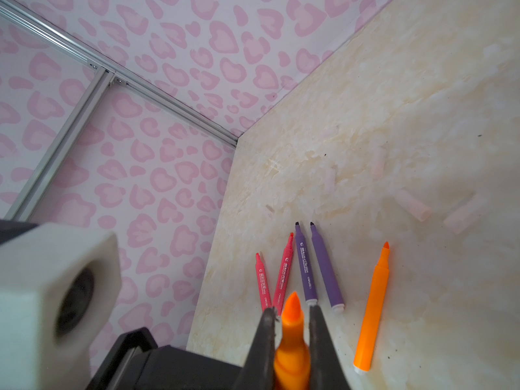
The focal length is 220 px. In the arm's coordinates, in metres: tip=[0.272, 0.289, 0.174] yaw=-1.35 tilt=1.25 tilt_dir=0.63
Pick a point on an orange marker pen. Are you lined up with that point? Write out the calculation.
Orange marker pen: pixel (292, 358)
Spot straight below the gripper: (286, 320)
Gap right in the picture ≈ 0.022 m
Gap up in the picture ≈ -0.012 m
Picture right, in the arm's axes = (cos(yaw), sin(yaw)) = (cos(-1.35), sin(-1.35)) = (0.219, -0.976)
Picture up, in the arm's axes = (-sin(yaw), cos(yaw)) = (0.976, 0.219)
Move = gap right × picture right + gap up × picture up = 0.022 × (0.219, -0.976) + (-0.012) × (0.976, 0.219) = (-0.007, -0.024) m
Target = tip + move = (0.272, 0.289) + (-0.007, -0.024) = (0.265, 0.265) m
Distance to move = √((-0.007)² + (-0.024)²) = 0.025 m
Lined up (within 0.02 m)? 0.025 ≥ 0.02, so no
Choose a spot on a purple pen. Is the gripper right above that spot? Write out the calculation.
Purple pen: pixel (335, 298)
Spot straight below the gripper: (286, 320)
Gap right in the picture ≈ -0.093 m (as if seen from straight overhead; perspective puts the point's pixel right of the landing spot)
Gap up in the picture ≈ 0.038 m
Picture right, in the arm's axes = (cos(yaw), sin(yaw)) = (cos(-1.35), sin(-1.35)) = (0.219, -0.976)
Picture up, in the arm's axes = (-sin(yaw), cos(yaw)) = (0.976, 0.219)
Move = gap right × picture right + gap up × picture up = -0.093 × (0.219, -0.976) + 0.038 × (0.976, 0.219) = (0.017, 0.099) m
Target = tip + move = (0.272, 0.289) + (0.017, 0.099) = (0.289, 0.388) m
Distance to move = √(0.017² + 0.099²) = 0.100 m
Lined up (within 0.02 m)? 0.100 ≥ 0.02, so no
